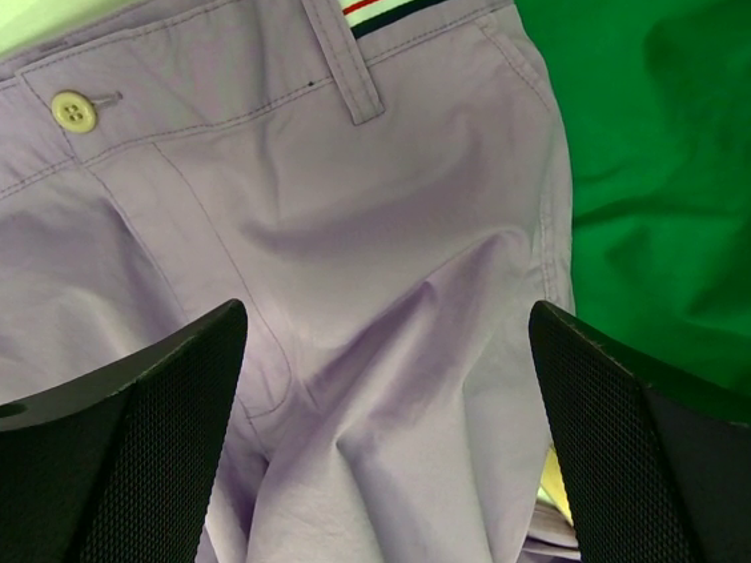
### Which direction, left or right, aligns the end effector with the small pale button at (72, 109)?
That's left.

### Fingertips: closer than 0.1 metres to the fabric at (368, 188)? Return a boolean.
true

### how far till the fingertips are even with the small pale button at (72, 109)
That'd be 3.0 inches.

